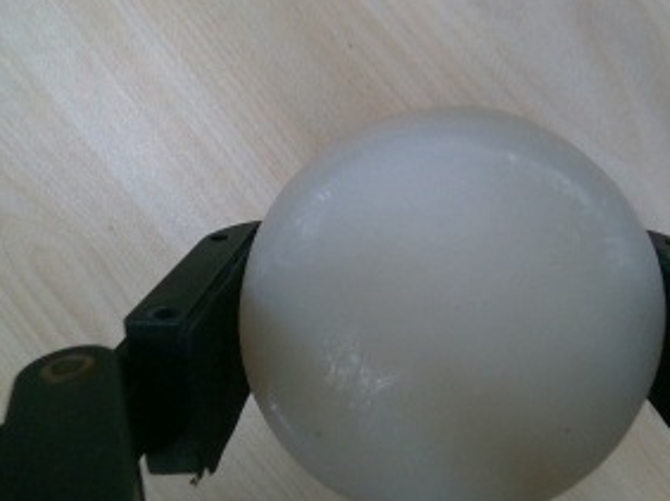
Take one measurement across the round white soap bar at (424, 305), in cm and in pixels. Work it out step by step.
True size: about 6.3 cm
Opposite edges: (243, 305), (661, 305)
Size in the image = 661 - 243 = 418 px
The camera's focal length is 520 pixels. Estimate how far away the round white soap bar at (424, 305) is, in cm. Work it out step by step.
Depth = focal length * true size / size in the image = 520 * 6.3 / 418 = 7.8 cm
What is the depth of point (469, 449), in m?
0.075
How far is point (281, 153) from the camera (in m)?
0.159
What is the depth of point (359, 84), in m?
0.157
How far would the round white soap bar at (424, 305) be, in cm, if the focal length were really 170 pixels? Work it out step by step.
Depth = focal length * true size / size in the image = 170 * 6.3 / 418 = 2.6 cm
